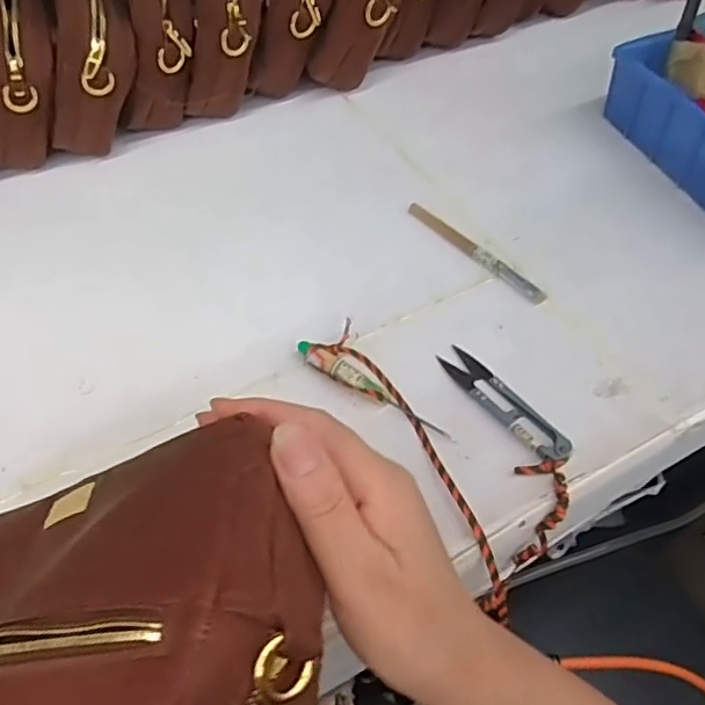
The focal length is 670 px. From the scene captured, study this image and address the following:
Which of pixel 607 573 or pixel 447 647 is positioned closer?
pixel 447 647

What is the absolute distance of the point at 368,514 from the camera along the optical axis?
24.6 cm

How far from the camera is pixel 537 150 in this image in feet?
2.04

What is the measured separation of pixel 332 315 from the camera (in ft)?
1.50

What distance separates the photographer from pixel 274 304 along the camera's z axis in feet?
1.53

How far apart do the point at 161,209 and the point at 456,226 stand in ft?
0.80

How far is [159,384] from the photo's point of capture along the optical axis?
1.431ft

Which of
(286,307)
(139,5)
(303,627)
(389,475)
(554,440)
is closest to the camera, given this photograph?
(303,627)

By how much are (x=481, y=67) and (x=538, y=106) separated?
0.264 ft

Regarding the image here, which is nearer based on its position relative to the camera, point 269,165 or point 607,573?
point 269,165

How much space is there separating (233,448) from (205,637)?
0.220 ft

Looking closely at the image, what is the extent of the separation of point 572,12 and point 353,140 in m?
0.32

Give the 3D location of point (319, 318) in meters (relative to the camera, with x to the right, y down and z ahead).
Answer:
(-0.022, -0.023, 0.457)

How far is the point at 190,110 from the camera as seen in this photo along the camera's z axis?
589 millimetres

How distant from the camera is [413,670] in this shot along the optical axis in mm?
235

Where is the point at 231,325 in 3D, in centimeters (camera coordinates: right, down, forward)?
(-8.3, -1.9, 46.1)

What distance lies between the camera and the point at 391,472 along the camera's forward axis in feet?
0.85

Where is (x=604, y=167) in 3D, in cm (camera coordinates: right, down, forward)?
(22.1, -16.2, 58.2)

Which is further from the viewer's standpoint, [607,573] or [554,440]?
[607,573]

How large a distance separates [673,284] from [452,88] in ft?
0.94

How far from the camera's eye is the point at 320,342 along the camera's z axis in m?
0.44

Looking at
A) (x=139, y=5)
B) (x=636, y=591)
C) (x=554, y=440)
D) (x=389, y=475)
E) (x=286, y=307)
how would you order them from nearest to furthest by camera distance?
(x=389, y=475) < (x=554, y=440) < (x=286, y=307) < (x=139, y=5) < (x=636, y=591)

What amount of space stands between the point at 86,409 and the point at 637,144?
486mm
